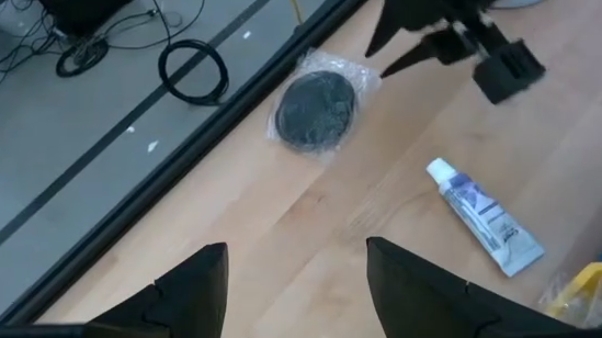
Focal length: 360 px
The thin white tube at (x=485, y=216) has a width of three centimetres.
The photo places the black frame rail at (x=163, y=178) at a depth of thirty-six centimetres.
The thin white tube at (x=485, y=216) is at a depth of twenty-seven centimetres.
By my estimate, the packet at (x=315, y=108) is thirty-six centimetres from the camera.
